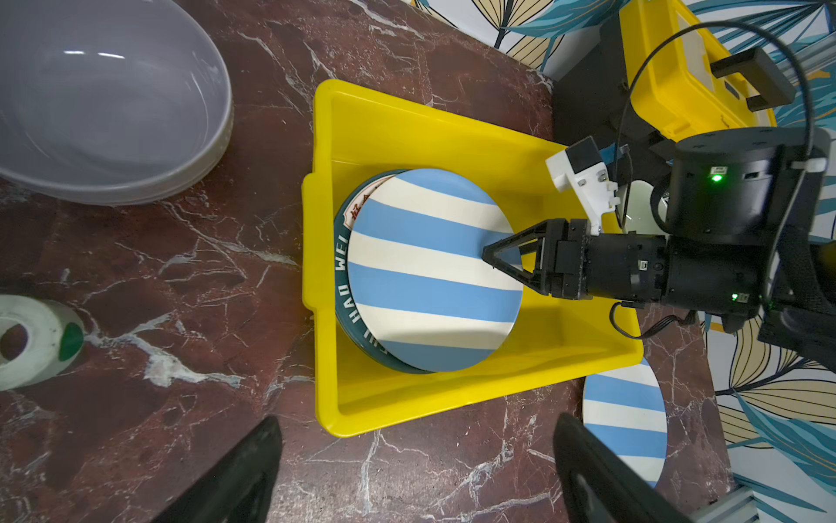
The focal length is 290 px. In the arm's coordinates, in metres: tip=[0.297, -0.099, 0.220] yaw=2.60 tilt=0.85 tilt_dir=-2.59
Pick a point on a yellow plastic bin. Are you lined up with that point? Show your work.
Yellow plastic bin: pixel (375, 133)
Where the gripper would land, going straight down: (334, 388)
Offset right in the image ≈ 0.029 m
Offset up in the image ≈ 0.205 m
Image right, in the arm's axes = (cos(yaw), sin(yaw)) = (cos(2.60), sin(2.60)) = (-0.857, 0.516)
Image up, in the arm's axes = (-sin(yaw), cos(yaw)) = (-0.516, -0.857)
Move = offset right × image right + offset up × image up = 0.029 × (-0.857, 0.516) + 0.205 × (-0.516, -0.857) = (-0.131, -0.161) m
Target = tip + move = (0.297, -0.099) + (-0.131, -0.161) = (0.166, -0.260) m
Length of the move = √((-0.131)² + (-0.161)²) = 0.208 m
Lined up (within 0.02 m)? 0.208 ≥ 0.02, so no
